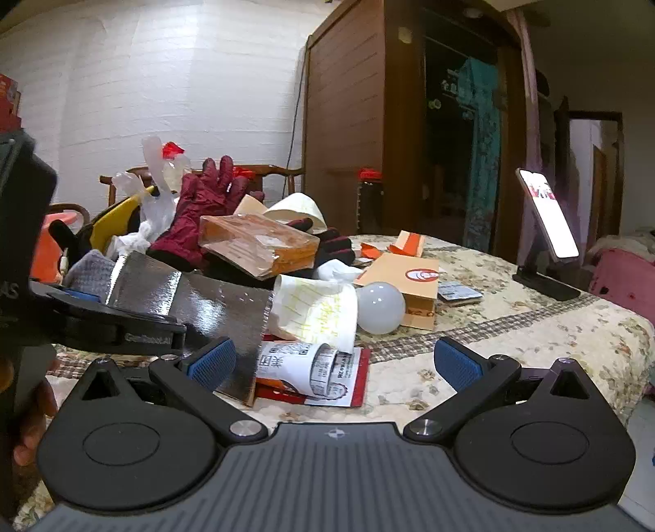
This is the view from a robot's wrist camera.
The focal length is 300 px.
[INFO] can see the floral quilted tablecloth: True.
[INFO] closer to viewer pixel 309,219 vs the white light bulb: white light bulb
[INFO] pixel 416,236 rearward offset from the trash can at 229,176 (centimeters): Trash can not found.
